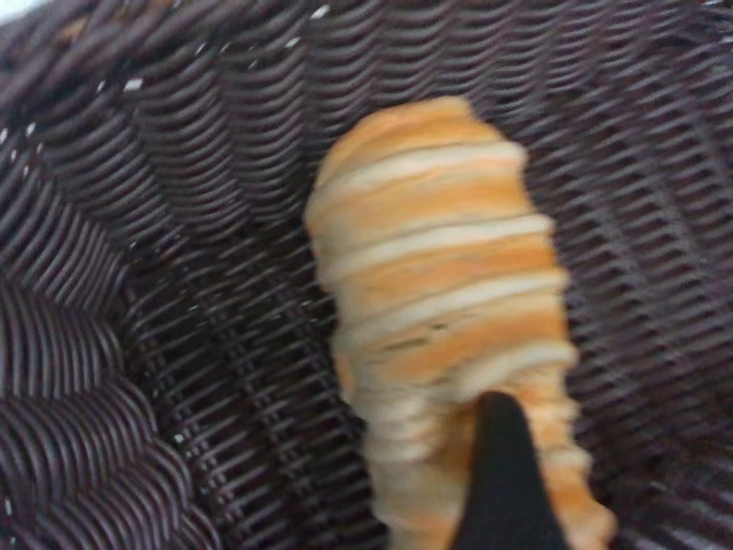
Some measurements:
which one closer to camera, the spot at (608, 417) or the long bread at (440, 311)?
long bread at (440, 311)
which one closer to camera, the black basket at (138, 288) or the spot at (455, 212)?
spot at (455, 212)
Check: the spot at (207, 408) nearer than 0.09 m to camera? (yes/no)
no
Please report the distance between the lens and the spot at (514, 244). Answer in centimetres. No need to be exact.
17
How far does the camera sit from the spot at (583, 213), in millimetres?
251
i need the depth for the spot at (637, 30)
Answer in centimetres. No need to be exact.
25
